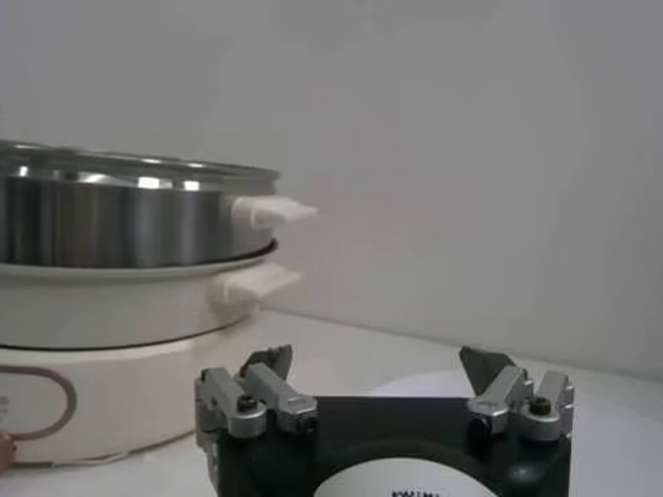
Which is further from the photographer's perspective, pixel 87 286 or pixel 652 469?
pixel 652 469

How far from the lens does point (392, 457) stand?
126 millimetres

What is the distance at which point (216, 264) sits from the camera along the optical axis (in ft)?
1.140

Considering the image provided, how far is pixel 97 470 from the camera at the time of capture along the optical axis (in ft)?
1.058

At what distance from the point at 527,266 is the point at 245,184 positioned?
0.415m

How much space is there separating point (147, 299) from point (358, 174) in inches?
15.47

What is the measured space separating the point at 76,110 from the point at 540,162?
29.70 inches

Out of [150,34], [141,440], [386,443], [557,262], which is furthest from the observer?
[150,34]

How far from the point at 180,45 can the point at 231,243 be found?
49.8 cm

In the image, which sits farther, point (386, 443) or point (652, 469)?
point (652, 469)

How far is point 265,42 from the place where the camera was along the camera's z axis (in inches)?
26.34

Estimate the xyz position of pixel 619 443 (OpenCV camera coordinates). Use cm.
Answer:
(27.2, 18.4, 40.3)

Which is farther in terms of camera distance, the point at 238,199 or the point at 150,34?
the point at 150,34

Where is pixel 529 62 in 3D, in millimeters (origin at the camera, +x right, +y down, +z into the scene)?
(254, -237, 558)

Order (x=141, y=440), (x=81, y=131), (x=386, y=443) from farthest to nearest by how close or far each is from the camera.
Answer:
(x=81, y=131) → (x=141, y=440) → (x=386, y=443)

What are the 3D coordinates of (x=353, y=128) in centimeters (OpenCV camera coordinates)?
(3.2, -17.1, 64.3)

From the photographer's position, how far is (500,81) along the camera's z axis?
57.2 centimetres

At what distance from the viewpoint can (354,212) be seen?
2.159ft

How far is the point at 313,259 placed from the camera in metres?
0.688

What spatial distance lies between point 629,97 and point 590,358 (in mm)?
340

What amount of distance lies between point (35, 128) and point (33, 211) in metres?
0.661

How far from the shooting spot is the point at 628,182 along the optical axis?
541mm

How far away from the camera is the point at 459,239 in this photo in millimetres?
616
